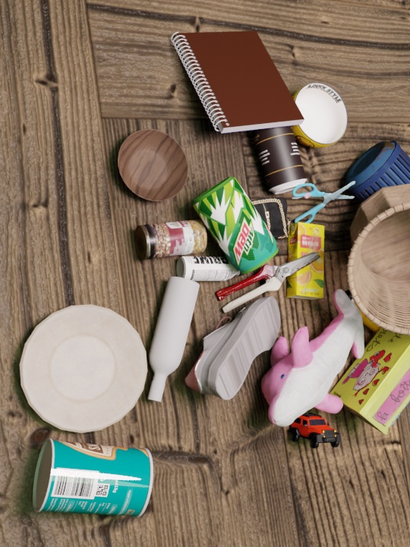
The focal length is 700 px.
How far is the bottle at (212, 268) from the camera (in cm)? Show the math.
Edges: (176, 270), (240, 272)
True span ≈ 10.8 cm
Span in the image = sqrt((240 - 176)^2 + (272 - 270)^2) = 64 px
Distance = focal length * true span / span in the image = 700 * 10.8 / 64 = 118.1 cm
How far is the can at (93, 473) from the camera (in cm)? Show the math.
Edges: (34, 474), (152, 486)
True span ≈ 17.0 cm
Span in the image = sqrt((152 - 34)^2 + (486 - 474)^2) = 119 px
Distance = focal length * true span / span in the image = 700 * 17.0 / 119 = 100.0 cm
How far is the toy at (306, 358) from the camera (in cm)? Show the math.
Edges: (340, 289), (285, 427)
True span ≈ 25.5 cm
Span in the image = sqrt((340 - 285)^2 + (427 - 289)^2) = 149 px
Distance = focal length * true span / span in the image = 700 * 25.5 / 149 = 119.8 cm
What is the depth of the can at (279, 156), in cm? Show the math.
Edges: (269, 128), (289, 192)
True span ≈ 11.8 cm
Span in the image = sqrt((289 - 269)^2 + (192 - 128)^2) = 67 px
Distance = focal length * true span / span in the image = 700 * 11.8 / 67 = 123.3 cm
